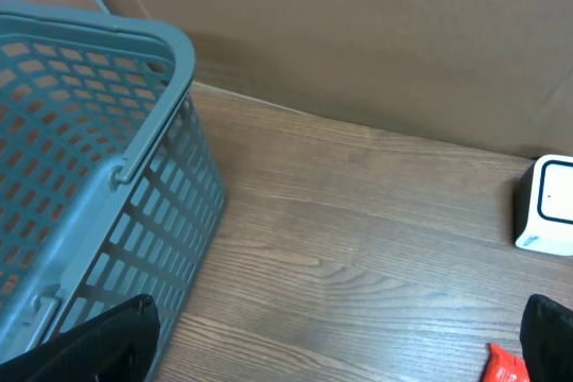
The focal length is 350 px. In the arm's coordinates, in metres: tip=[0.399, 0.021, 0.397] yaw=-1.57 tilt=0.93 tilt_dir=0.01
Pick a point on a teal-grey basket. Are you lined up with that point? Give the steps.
Teal-grey basket: at (110, 186)
Spot straight below the gripper: (334, 358)
Error right in the image ≈ -0.181 m
Error up in the image ≈ 0.115 m
Image right, in the arm's axes = (cos(yaw), sin(yaw)) = (cos(-1.57), sin(-1.57)) = (0.001, -1.000)
Image up, in the arm's axes = (-sin(yaw), cos(yaw)) = (1.000, 0.001)
Move = error right × image right + error up × image up = -0.181 × (0.001, -1.000) + 0.115 × (1.000, 0.001) = (0.115, 0.181) m
Target = tip + move = (0.399, 0.021) + (0.115, 0.181) = (0.514, 0.202) m
Length of the move = √(0.115² + 0.181²) = 0.214 m
Lined up (within 0.02 m)? 0.214 ≥ 0.02, so no
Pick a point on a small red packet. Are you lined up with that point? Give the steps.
Small red packet: at (501, 361)
Spot straight below the gripper: (334, 358)
Error right in the image ≈ 0.215 m
Error up in the image ≈ -0.003 m
Image right, in the arm's axes = (cos(yaw), sin(yaw)) = (cos(-1.57), sin(-1.57)) = (0.001, -1.000)
Image up, in the arm's axes = (-sin(yaw), cos(yaw)) = (1.000, 0.001)
Move = error right × image right + error up × image up = 0.215 × (0.001, -1.000) + (-0.003) × (1.000, 0.001) = (-0.003, -0.215) m
Target = tip + move = (0.399, 0.021) + (-0.003, -0.215) = (0.396, -0.194) m
Length of the move = √((-0.003)² + (-0.215)²) = 0.215 m
Lined up (within 0.02 m)? 0.215 ≥ 0.02, so no
